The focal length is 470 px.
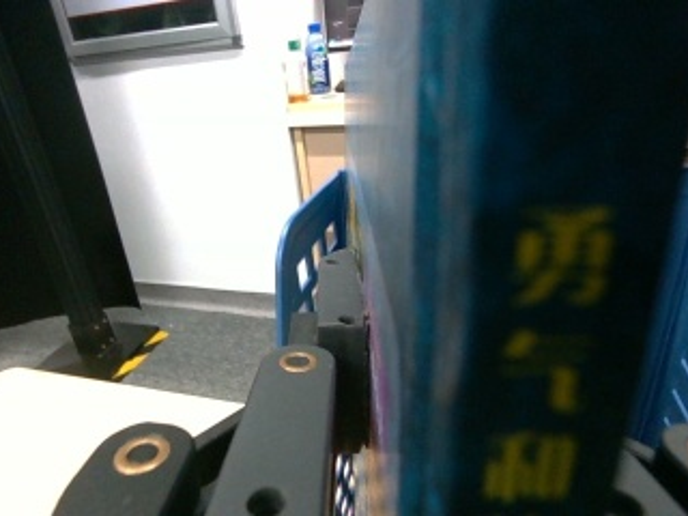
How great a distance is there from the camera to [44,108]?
127.9 cm

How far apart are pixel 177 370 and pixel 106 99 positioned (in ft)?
3.028

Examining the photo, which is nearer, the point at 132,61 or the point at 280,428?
the point at 280,428

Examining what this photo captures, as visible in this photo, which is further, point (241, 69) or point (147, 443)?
point (241, 69)

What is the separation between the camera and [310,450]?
0.189 ft

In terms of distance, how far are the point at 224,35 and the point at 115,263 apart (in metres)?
0.787

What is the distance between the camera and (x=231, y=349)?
1567 millimetres

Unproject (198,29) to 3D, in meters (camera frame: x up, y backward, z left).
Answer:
(0.660, -1.331, 0.418)

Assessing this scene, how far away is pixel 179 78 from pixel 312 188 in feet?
1.741

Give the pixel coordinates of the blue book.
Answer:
[536,216]

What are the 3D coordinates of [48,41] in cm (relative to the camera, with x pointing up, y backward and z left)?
(57.5, -121.9, 78.6)

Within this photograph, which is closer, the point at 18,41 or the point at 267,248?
the point at 18,41

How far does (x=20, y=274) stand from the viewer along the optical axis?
1466 millimetres

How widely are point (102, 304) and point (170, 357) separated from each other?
0.975ft

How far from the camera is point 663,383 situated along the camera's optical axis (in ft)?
0.774

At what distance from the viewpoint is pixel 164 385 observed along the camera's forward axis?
1.436 metres

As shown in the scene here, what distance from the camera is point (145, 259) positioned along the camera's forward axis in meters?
1.811

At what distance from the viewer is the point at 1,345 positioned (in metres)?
1.649
